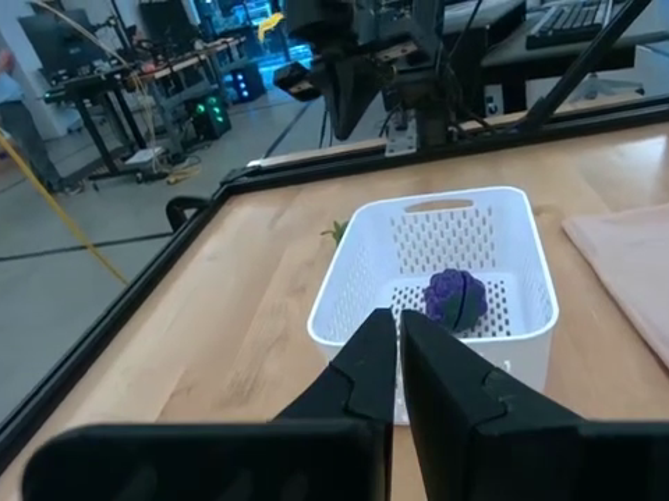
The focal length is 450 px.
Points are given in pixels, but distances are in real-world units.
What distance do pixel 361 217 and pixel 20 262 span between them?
332.5cm

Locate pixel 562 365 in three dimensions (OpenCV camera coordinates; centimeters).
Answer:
(15.7, 7.9, 30.1)

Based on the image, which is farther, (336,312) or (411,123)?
(411,123)

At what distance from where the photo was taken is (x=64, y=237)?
3.21 m

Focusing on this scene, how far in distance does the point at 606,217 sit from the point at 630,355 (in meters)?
0.18

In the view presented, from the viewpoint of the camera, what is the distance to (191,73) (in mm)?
4258

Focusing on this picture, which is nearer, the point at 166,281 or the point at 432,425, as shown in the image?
the point at 432,425

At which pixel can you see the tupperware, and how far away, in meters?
[356,272], 0.374 meters

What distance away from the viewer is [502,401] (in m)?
0.06

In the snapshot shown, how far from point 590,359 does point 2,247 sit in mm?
3997

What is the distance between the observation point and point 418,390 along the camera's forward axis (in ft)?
0.28

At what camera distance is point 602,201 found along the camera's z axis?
1.536ft

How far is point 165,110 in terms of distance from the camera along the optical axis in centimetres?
384.8

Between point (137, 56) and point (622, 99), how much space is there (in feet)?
13.07

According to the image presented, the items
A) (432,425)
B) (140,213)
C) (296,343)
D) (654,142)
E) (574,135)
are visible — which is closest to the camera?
(432,425)

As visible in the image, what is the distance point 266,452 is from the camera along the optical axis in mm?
36

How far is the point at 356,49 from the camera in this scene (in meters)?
0.45

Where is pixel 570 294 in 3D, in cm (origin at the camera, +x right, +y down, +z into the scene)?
(19.4, 3.6, 35.8)
